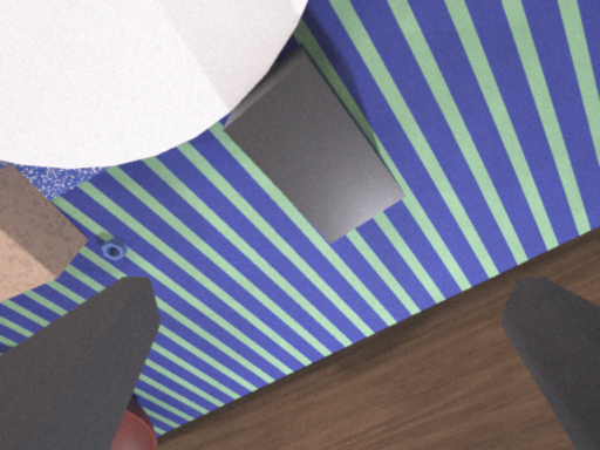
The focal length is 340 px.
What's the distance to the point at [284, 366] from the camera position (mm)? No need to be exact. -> 315 millimetres
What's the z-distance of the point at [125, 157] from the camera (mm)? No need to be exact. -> 172 millimetres
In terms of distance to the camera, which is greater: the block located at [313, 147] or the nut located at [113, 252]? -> the nut
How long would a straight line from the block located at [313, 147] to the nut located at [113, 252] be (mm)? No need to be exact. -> 167 millimetres
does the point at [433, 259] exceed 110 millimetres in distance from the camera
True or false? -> true
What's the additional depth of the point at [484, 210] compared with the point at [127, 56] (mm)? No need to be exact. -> 67 millimetres
